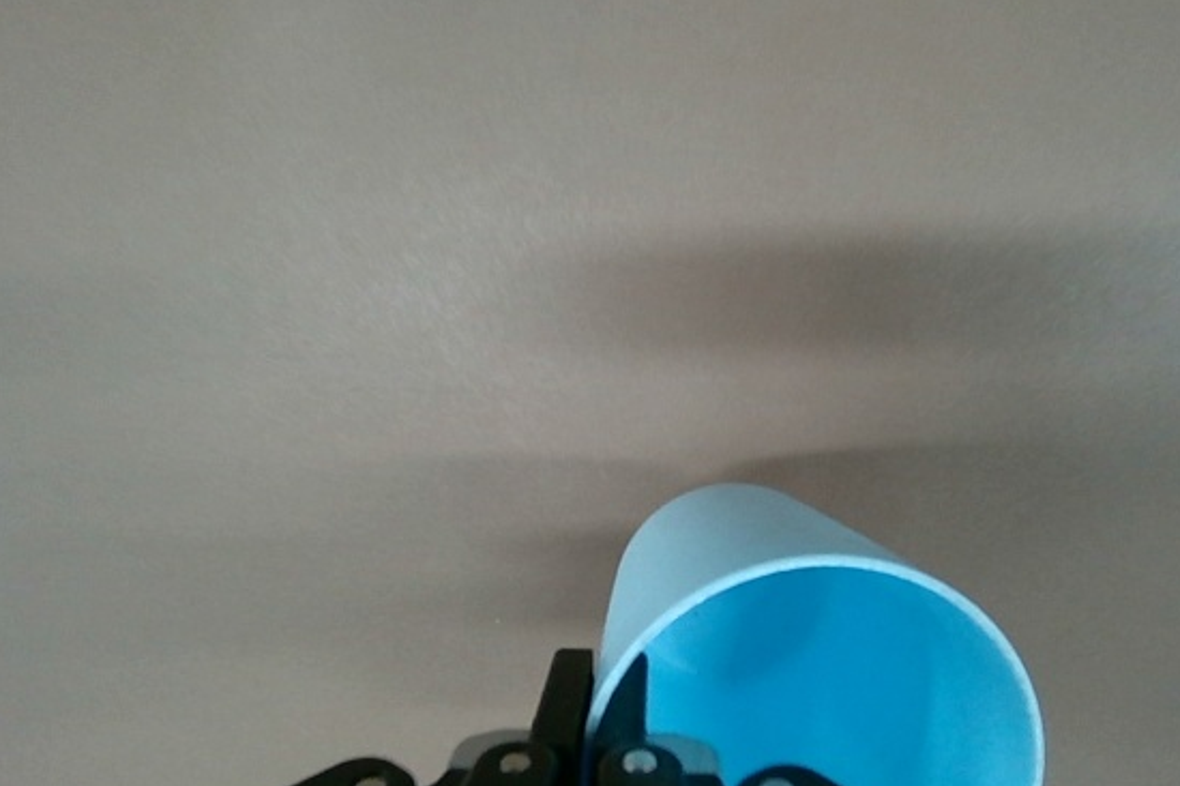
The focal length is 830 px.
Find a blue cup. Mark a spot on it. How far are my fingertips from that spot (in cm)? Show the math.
Where the fingertips would meet: pixel (598, 723), depth ≈ 16.4 cm
Blue cup: pixel (803, 647), depth ≈ 22.5 cm
Forward = object depth - fingertip depth = 22.5 - 16.4 = 6.1 cm
Right of the fingertips ≈ 5.2 cm
Down from the fingertips ≈ 0.2 cm
Total distance = √(forward² + right² + down²) = √(6.1² + 5.2² + 0.2²) = 8.0 cm
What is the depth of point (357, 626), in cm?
25.4
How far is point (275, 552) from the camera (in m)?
0.252
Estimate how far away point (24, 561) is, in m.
0.257
